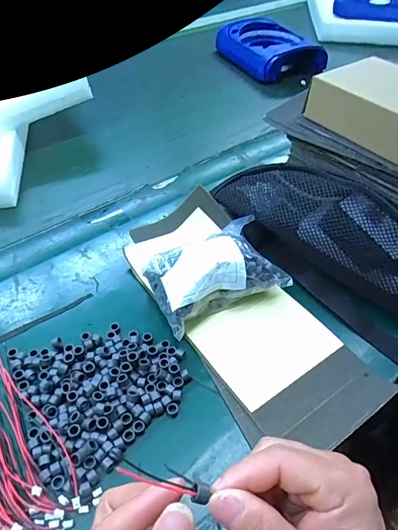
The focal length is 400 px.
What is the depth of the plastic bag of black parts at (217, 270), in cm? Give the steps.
Edge pixels: (173, 335), (291, 277)
Actual size ≈ 14.1 cm
Apparent size = √((291 − 173)² + (335 − 277)²) = 131 px
Depth = focal length × actual size ÷ apparent size = 400 × 14.1 ÷ 131 = 43.1 cm
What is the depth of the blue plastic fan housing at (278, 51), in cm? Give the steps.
Edge pixels: (221, 28), (313, 75)
Actual size ≈ 22.7 cm
Apparent size = √((313 − 221)² + (75 − 28)²) = 103 px
Depth = focal length × actual size ÷ apparent size = 400 × 22.7 ÷ 103 = 88.2 cm
